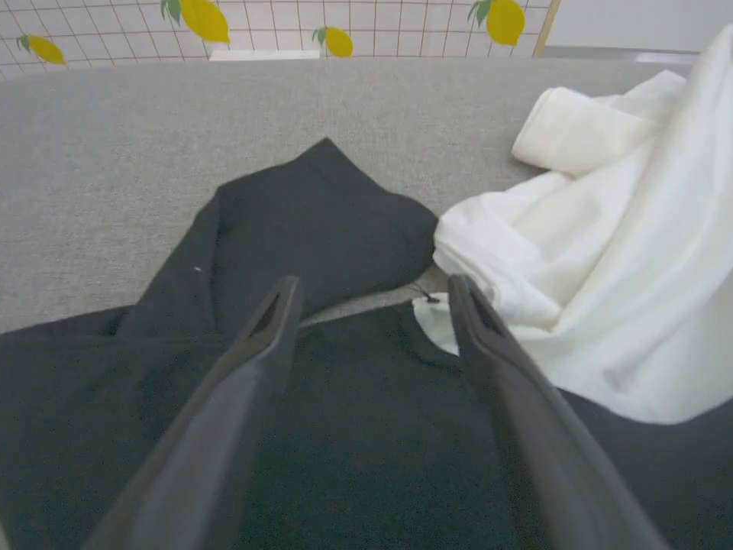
depth of the spot at pixel <306, 525> (centimetres): 12.0
proximity winner the spot at pixel <120, 158> vs the spot at pixel <355, 296>: spot at pixel <355, 296>
larger camera distance the spot at pixel <53, 409> or the spot at pixel <75, 52>: spot at pixel <75, 52>
estimated depth of the spot at pixel <281, 137> (centimetres): 22.8
the spot at pixel <249, 262> depth (from camera) (centimetres): 17.4
